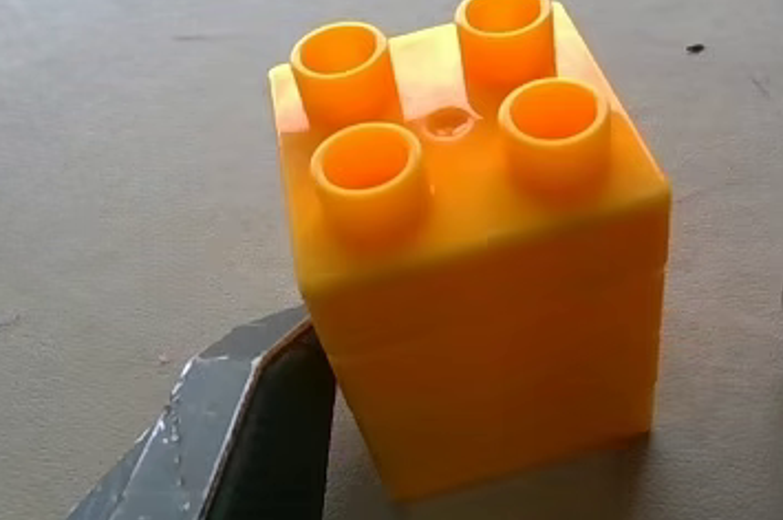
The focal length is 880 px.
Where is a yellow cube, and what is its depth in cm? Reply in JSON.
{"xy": [475, 183], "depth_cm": 8.0}
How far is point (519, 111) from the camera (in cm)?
8.2
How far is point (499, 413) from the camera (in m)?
0.094
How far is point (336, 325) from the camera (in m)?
0.078
